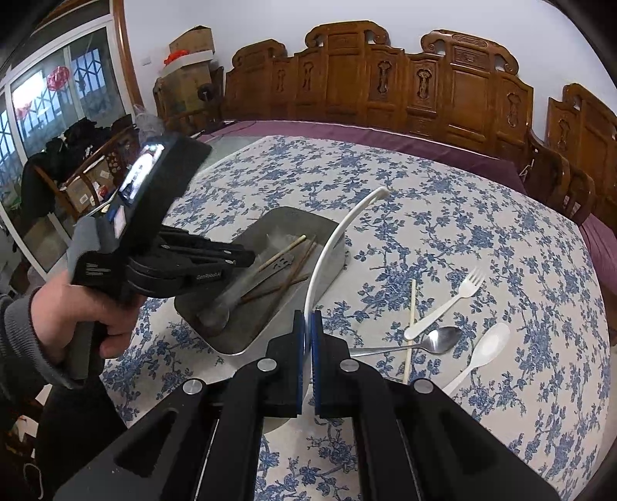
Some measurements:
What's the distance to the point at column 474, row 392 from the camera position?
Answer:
7.0 in
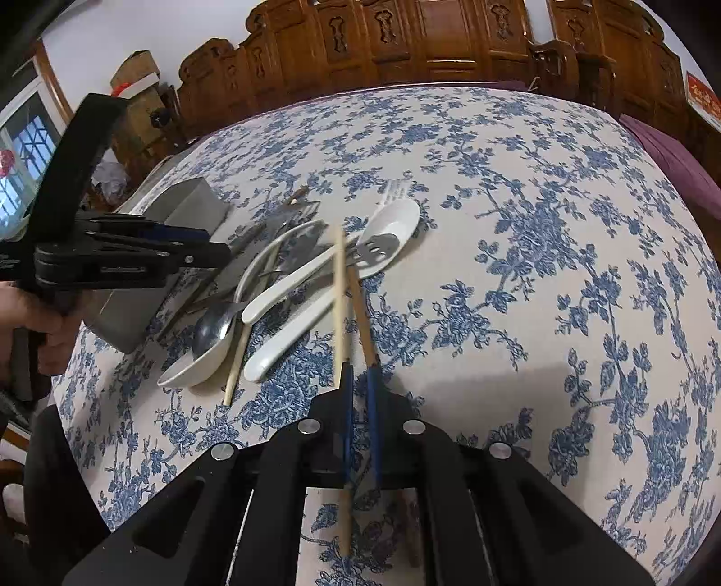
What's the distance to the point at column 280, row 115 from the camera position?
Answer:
21.2 in
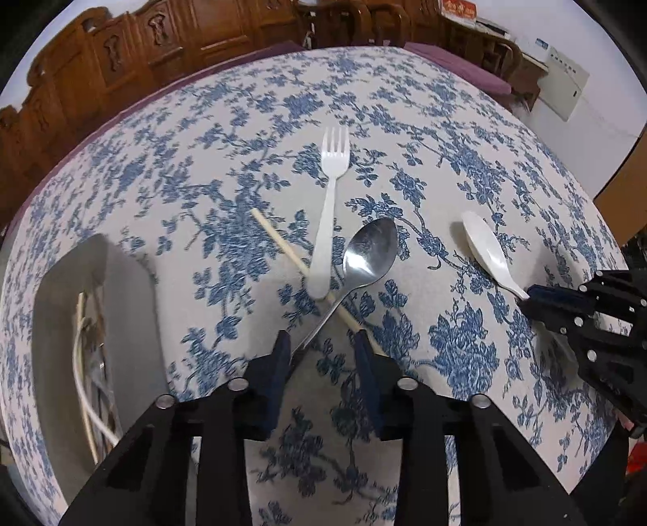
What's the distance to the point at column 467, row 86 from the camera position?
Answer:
12.3 in
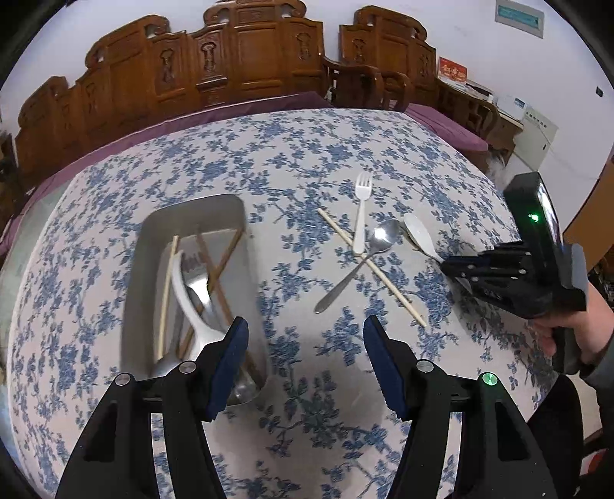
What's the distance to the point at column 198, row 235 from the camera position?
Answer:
10.6 in
